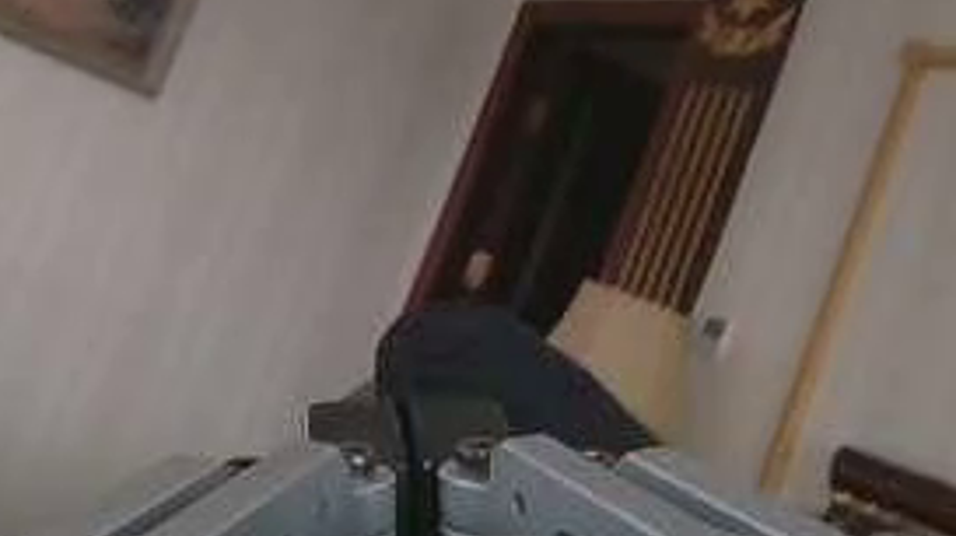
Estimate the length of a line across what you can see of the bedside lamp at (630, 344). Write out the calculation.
Real size ≈ 27.1 cm
Edge pixels: (573, 302), (682, 384)
Size in the image = sqrt((682 - 573)^2 + (384 - 302)^2) = 136 px
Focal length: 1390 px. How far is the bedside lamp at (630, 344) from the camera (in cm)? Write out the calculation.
Depth = focal length * real size / size in the image = 1390 * 27.1 / 136 = 277.0 cm
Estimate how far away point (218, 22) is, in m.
3.80
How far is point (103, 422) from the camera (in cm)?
374.0
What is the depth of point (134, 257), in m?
3.75
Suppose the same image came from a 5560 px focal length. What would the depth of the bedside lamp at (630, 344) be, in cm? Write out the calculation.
Depth = focal length * real size / size in the image = 5560 * 27.1 / 136 = 1107.9 cm
